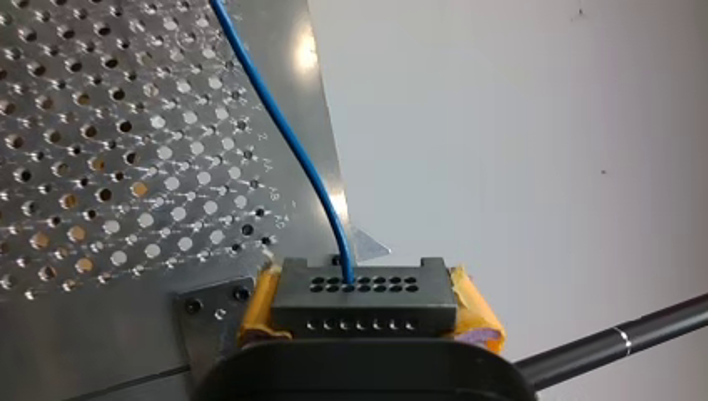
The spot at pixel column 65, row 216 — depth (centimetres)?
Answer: That's 30.5 cm.
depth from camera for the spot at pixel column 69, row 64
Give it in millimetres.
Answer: About 305 mm.
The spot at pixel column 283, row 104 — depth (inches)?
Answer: Around 13.6 in.
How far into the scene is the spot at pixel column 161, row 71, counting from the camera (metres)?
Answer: Roughly 0.321 m.
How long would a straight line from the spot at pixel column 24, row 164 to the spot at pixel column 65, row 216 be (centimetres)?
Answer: 3.7 cm or so.
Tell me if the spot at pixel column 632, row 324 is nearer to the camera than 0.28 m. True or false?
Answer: false
